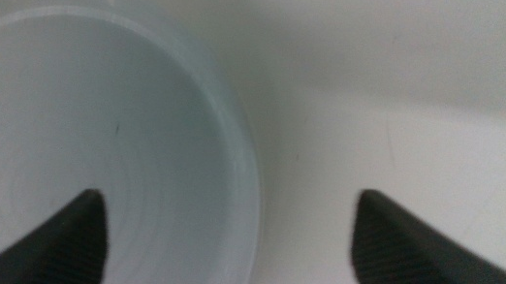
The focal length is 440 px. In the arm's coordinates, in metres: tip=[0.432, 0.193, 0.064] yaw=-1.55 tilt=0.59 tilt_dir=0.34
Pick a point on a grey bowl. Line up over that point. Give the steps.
Grey bowl: pixel (59, 138)
Spot straight below the gripper: (245, 222)
Offset right in the picture: about -0.077 m
Offset up in the picture: about 0.034 m
Picture right, in the arm's axes = (cos(yaw), sin(yaw)) = (cos(-1.55), sin(-1.55)) = (0.021, -1.000)
Picture up, in the arm's axes = (-sin(yaw), cos(yaw)) = (1.000, 0.021)
Move = offset right * picture right + offset up * picture up = -0.077 * (0.021, -1.000) + 0.034 * (1.000, 0.021) = (0.032, 0.078) m
New position = tip + move = (0.432, 0.193) + (0.032, 0.078) = (0.464, 0.271) m
Distance to move = sqrt(0.032^2 + 0.078^2) = 0.084 m
Lined up already (within 0.02 m)? 0.084 >= 0.02, so no
